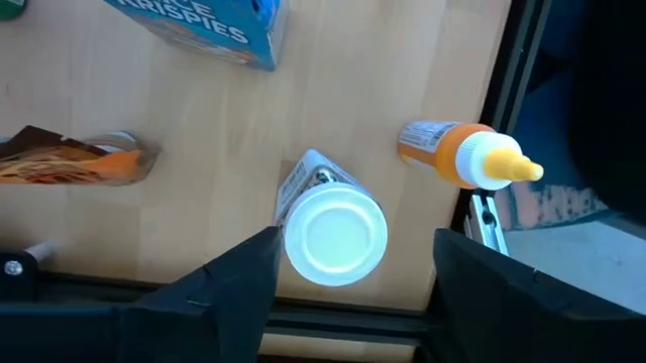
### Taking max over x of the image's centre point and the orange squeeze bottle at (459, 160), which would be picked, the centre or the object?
The object

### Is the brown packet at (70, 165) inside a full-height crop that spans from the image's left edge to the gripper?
Yes

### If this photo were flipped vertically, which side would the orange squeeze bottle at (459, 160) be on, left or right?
Right

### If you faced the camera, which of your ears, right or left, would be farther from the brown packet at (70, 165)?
Left

